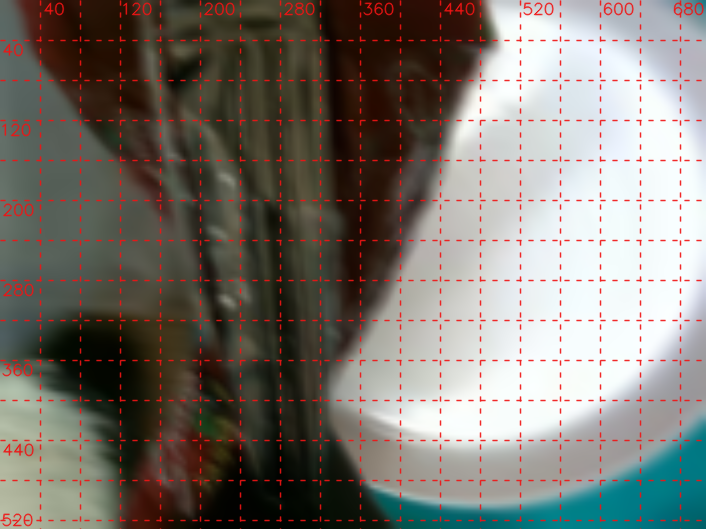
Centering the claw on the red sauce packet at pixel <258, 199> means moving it 0 cm to the left and 5 cm up.
